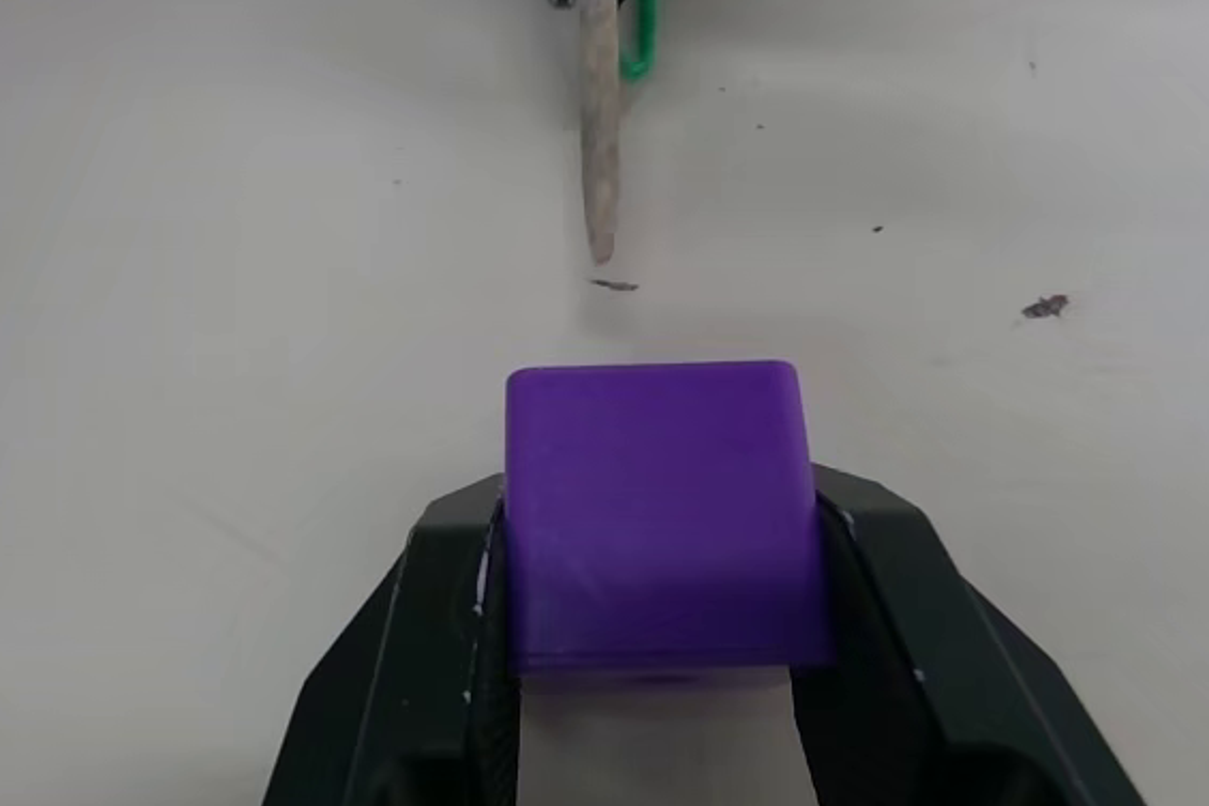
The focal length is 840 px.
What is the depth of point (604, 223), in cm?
11.2
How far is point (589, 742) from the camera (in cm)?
8.7
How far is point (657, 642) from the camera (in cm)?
7.1
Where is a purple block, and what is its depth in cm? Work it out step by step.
Position in the image: (660, 486)
Edges: (506, 522), (814, 513)
Span in pixels = √((814 - 506)² + (522 - 513)²) = 308 px
Actual span ≈ 2.8 cm
Distance = focal length × actual span / span in pixels = 840 × 2.8 / 308 = 7.6 cm
